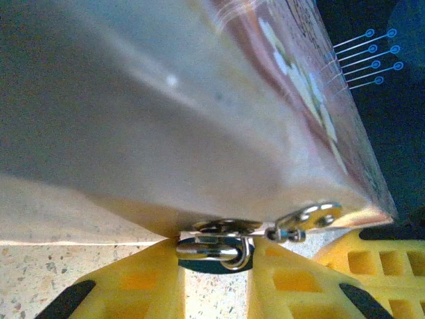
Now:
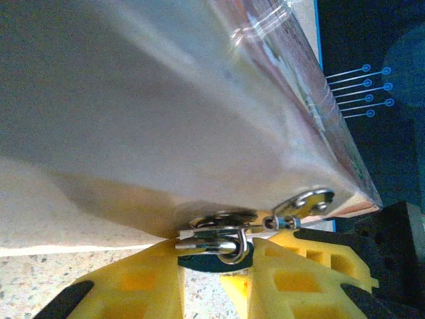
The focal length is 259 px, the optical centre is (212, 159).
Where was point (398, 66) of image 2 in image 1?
[404, 26]
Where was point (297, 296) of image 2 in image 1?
on the gripper
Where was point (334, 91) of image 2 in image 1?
[339, 61]
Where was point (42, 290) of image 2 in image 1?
hidden
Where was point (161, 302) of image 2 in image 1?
on the gripper
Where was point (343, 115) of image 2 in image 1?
[350, 86]
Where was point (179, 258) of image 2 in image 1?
on the gripper
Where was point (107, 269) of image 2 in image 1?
on the gripper
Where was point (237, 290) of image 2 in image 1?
hidden
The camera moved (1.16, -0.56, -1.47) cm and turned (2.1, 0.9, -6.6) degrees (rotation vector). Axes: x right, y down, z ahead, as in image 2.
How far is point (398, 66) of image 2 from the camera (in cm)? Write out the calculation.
Match in image 1: (404, 26)
Lens distortion: small
Without the rotation = (404, 26) rotated by (-2.1, -0.9, 6.6) degrees = (408, 61)
Disparity in x = 408 - 398 = 10 px
Pixels from centre = 408 - 212 = 196 px
Depth = (focal length * move right - pixels from centre * move ahead) / disparity = (259 * 1.16 - 196 * (-1.47)) / 10 = (300.44 - (-288.12)) / 10 = 588.56 / 10 = 58.9 cm
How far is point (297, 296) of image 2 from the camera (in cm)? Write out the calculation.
Match in image 1: it moves with the camera, so can't triangulate
Depth: about 5.8 cm
